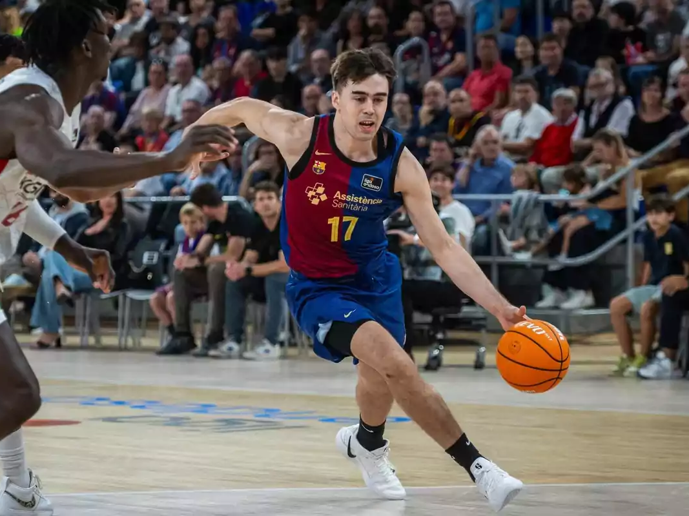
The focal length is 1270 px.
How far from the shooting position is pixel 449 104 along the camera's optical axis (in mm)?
14682

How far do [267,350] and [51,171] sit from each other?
29.5 ft

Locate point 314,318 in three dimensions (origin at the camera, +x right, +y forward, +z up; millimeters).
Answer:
(-128, 5459, -262)

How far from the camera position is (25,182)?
425 cm

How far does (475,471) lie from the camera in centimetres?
501

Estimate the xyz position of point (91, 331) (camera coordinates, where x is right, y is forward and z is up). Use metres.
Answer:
(-3.04, 15.31, -0.89)

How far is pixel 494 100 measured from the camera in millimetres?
15074

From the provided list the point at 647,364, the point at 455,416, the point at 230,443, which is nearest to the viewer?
the point at 230,443

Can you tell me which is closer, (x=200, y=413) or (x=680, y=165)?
(x=200, y=413)

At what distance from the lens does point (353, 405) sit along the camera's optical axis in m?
8.82

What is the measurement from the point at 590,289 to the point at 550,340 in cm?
789

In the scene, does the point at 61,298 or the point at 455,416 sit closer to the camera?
the point at 455,416

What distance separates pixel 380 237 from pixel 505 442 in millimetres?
1867

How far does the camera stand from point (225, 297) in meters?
12.9

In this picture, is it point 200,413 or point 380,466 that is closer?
point 380,466

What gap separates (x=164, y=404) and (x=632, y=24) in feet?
28.5

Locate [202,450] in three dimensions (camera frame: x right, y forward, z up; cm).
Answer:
(-74, 664, -101)

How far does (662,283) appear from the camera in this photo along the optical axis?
34.0ft

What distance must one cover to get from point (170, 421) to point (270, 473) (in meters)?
2.22

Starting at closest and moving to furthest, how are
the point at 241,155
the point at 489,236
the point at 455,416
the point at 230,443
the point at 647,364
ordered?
the point at 230,443 < the point at 455,416 < the point at 647,364 < the point at 489,236 < the point at 241,155

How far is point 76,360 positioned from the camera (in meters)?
12.8

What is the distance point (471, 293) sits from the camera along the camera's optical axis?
5311 mm

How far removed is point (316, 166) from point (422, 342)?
324 inches
